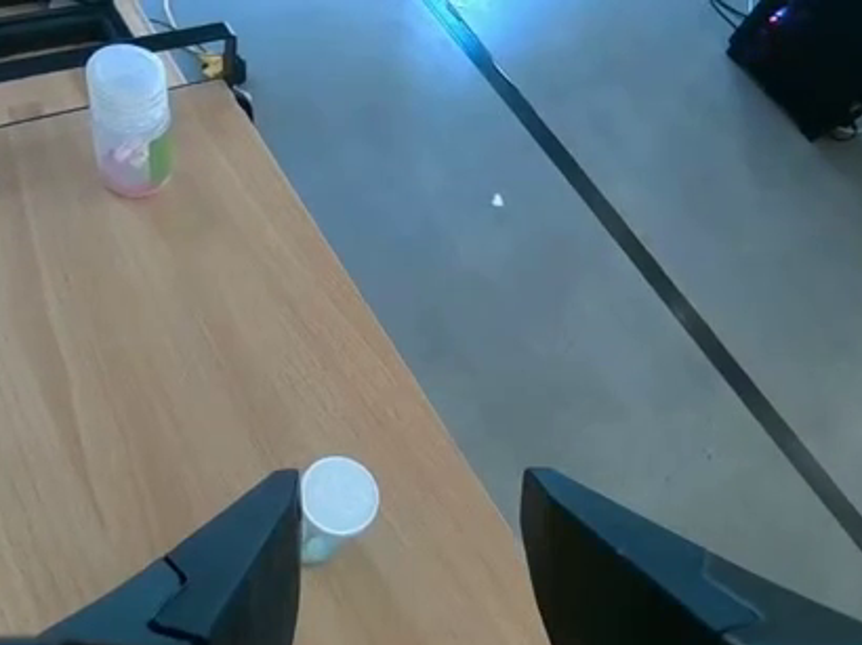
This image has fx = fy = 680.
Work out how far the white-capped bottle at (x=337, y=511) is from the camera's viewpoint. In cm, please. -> Approx. 22.4 cm
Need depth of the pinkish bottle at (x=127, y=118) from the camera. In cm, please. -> Approx. 29.1 cm
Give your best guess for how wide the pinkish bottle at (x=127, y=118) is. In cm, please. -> Approx. 3.4 cm
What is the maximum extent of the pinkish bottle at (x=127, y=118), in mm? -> Approx. 65 mm
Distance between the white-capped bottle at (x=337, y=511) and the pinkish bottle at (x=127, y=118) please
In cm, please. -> Approx. 19.3 cm
